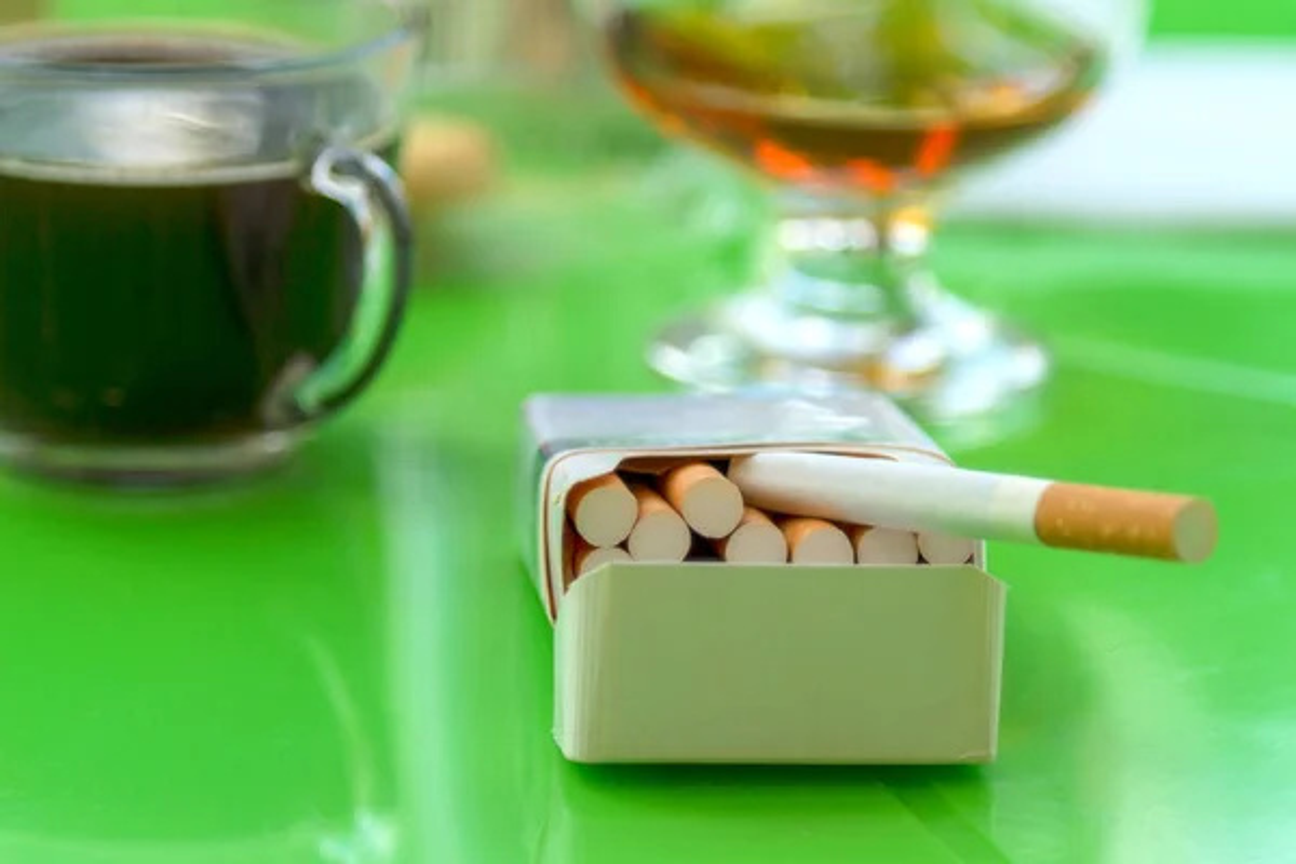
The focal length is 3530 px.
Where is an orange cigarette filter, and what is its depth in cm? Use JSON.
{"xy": [1126, 523], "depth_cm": 41.4}
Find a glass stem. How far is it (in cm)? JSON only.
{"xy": [849, 264], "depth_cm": 62.4}
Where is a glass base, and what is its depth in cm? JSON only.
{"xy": [860, 357], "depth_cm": 60.7}
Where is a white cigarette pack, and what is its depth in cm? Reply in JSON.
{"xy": [754, 618], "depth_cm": 44.4}
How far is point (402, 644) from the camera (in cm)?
49.2
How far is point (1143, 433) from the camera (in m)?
0.586
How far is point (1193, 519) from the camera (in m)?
0.411
